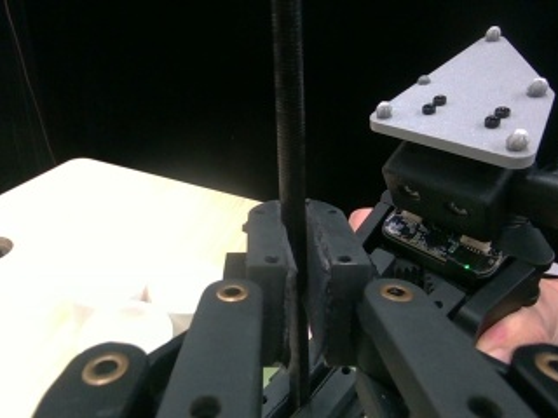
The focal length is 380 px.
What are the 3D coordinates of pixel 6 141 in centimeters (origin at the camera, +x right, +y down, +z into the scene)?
(-99.3, -24.4, 130.8)

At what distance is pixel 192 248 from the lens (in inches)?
18.20

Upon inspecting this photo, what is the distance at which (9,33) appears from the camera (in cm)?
115.5

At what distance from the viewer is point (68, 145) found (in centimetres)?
141.4

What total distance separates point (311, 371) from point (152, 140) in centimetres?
125.2

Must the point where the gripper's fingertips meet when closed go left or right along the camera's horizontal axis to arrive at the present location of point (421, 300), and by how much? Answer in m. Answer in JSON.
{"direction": "right", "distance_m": 0.023}

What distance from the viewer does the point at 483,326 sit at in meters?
0.140

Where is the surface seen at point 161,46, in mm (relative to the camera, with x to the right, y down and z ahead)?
(-351, -485, 1100)

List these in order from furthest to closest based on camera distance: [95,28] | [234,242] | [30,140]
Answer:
[30,140]
[95,28]
[234,242]

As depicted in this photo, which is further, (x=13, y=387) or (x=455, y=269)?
(x=13, y=387)

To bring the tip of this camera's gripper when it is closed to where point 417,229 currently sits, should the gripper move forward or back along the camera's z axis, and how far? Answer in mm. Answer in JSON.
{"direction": "forward", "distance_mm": 52}

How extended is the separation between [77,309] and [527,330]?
0.285m

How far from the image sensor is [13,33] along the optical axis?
1.164 meters

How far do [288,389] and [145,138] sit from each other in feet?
4.175

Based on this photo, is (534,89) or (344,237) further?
(534,89)

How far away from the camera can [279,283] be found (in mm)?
77

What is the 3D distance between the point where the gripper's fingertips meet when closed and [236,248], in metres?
0.369

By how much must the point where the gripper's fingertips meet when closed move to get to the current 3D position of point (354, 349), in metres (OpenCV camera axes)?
(0.013, 0.021, -0.036)

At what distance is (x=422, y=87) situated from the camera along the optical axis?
14.5 centimetres

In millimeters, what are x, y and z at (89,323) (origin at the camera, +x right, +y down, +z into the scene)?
(-137, 82, 264)

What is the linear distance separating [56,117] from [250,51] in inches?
33.03

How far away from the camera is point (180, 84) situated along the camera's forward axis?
113.3cm

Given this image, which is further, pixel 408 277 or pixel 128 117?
pixel 128 117

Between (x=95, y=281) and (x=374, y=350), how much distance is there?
1.044ft

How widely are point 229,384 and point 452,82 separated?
0.452 ft

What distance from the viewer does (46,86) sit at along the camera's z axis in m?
1.300

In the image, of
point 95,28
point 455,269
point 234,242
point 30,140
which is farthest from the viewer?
point 30,140
